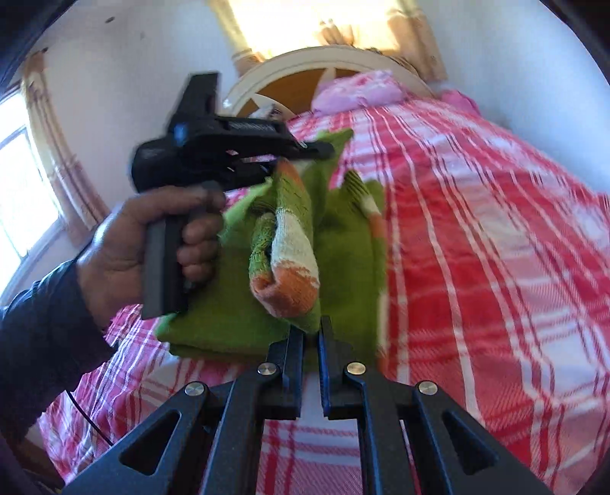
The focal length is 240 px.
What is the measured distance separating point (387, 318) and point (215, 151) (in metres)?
0.160

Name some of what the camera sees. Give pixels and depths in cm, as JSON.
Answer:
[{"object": "green sweater", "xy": [343, 244], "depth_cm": 19.5}, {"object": "plaid bed", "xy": [477, 247], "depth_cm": 17.6}]

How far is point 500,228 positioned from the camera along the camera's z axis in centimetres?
18.0

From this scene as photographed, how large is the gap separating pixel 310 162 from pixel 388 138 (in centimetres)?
43.2

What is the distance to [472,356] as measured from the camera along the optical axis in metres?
0.107

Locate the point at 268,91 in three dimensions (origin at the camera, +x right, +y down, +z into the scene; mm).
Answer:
(-284, -1272, 1386)

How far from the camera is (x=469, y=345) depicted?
113 millimetres

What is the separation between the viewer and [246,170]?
0.172 m

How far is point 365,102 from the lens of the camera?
3.244 feet

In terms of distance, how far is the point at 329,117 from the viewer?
105.6 cm

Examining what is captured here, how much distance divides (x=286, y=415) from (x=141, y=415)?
18.5 centimetres

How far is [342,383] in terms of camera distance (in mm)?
71

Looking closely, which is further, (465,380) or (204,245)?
(204,245)

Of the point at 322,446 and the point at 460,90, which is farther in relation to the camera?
the point at 460,90

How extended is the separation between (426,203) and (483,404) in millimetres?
240

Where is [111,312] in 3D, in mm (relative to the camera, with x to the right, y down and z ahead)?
(-144, 38, 126)

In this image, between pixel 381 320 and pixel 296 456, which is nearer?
pixel 296 456

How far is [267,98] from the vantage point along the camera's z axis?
1427 mm
